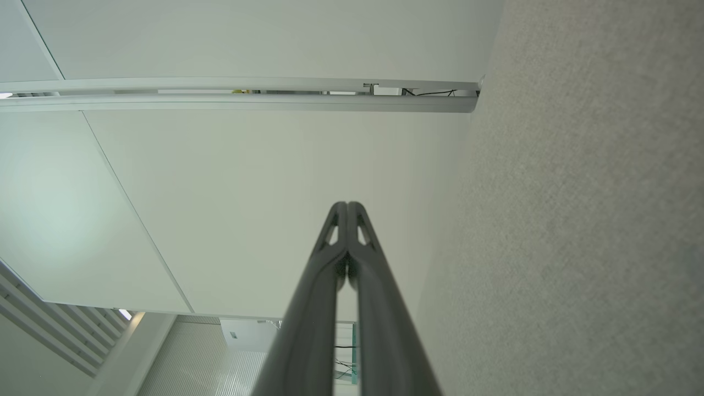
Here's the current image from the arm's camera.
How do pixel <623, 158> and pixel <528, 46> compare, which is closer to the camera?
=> Pixel <623, 158>.
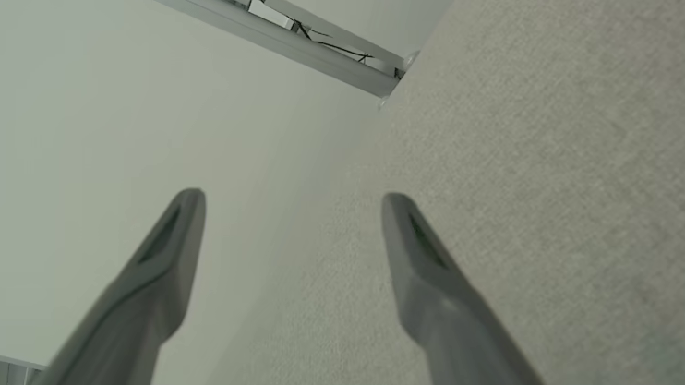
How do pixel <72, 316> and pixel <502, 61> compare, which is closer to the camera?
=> Pixel <502, 61>.
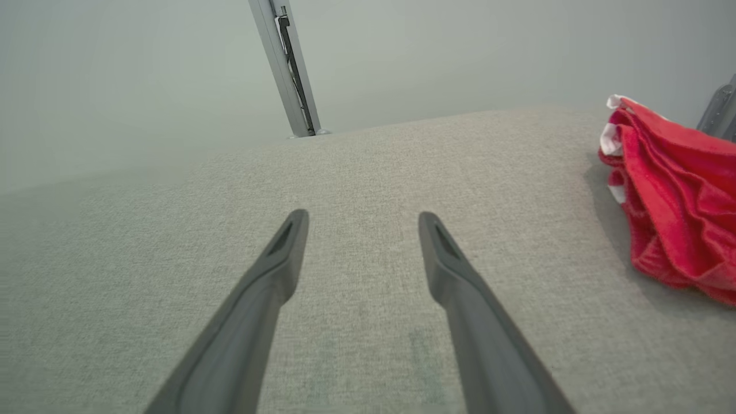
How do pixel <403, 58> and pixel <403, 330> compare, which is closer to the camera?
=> Pixel <403, 330>.
